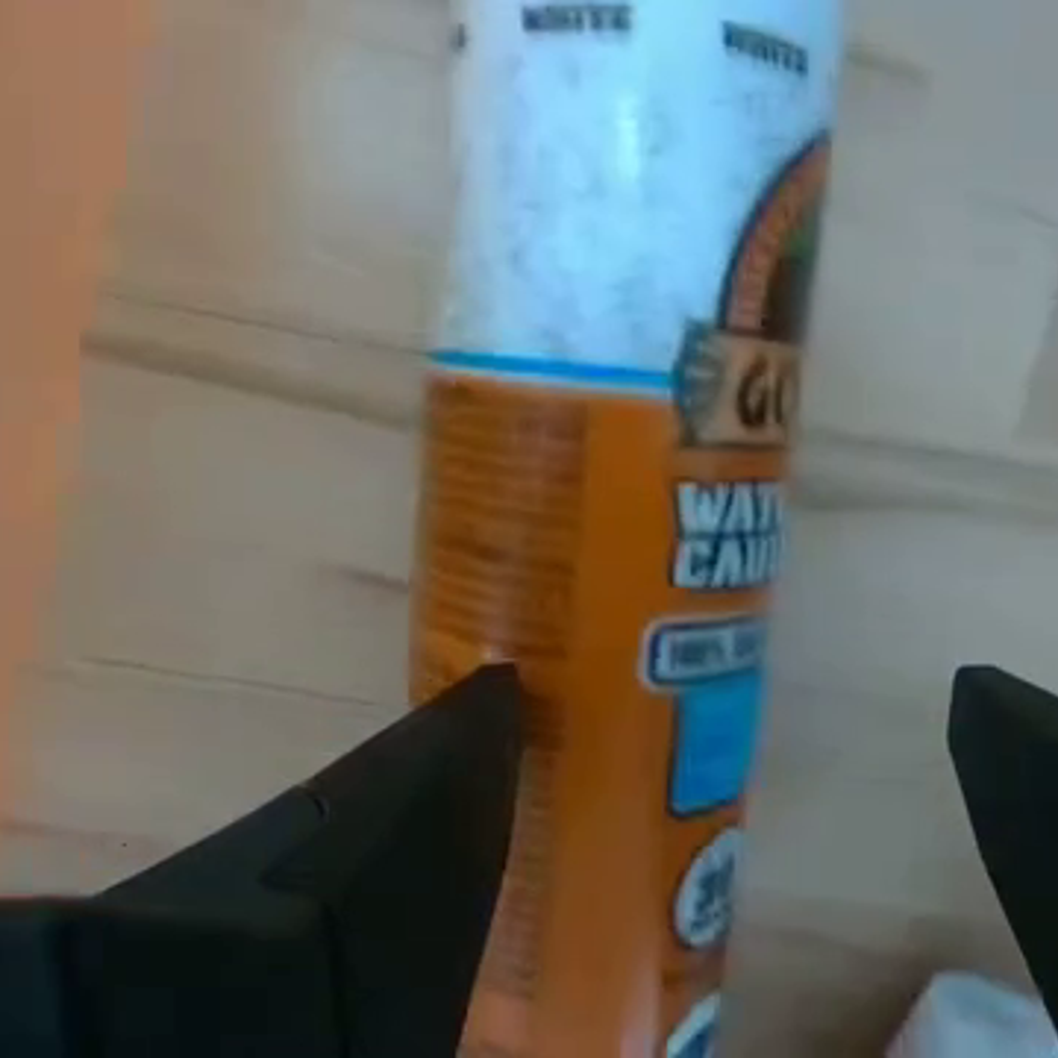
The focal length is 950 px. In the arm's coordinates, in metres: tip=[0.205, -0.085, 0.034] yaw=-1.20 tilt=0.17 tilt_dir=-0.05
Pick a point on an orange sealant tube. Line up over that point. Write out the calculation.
Orange sealant tube: at (639, 107)
Where the gripper would land: (729, 669)
Error right in the image ≈ -0.011 m
Error up in the image ≈ 0.062 m
Image right, in the arm's axes = (cos(yaw), sin(yaw)) = (cos(-1.20), sin(-1.20)) = (0.362, -0.932)
Image up, in the arm's axes = (-sin(yaw), cos(yaw)) = (0.932, 0.362)
Move = error right * image right + error up * image up = -0.011 * (0.362, -0.932) + 0.062 * (0.932, 0.362) = (0.054, 0.033) m
Target = tip + move = (0.205, -0.085) + (0.054, 0.033) = (0.259, -0.052) m
Distance to move = sqrt(0.054^2 + 0.033^2) = 0.063 m
Lined up before the move (within 0.02 m)? 0.063 >= 0.02, so no
